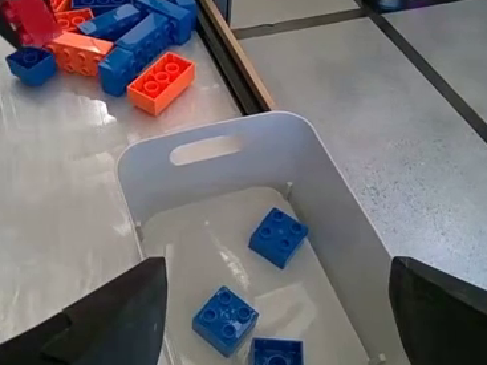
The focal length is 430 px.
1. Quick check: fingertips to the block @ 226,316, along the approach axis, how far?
About 14.2 centimetres.
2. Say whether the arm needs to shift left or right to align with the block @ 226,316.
Left.
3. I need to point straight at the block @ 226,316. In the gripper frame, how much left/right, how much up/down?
Left by 1.6 centimetres, then down by 10.8 centimetres.
